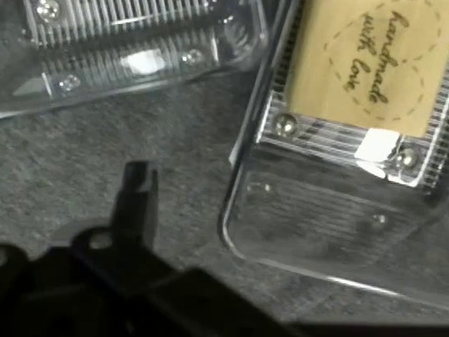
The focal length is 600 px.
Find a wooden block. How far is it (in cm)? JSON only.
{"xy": [379, 22], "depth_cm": 21.0}
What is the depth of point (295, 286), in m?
0.272
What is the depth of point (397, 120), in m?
0.221
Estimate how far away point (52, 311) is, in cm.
11.1
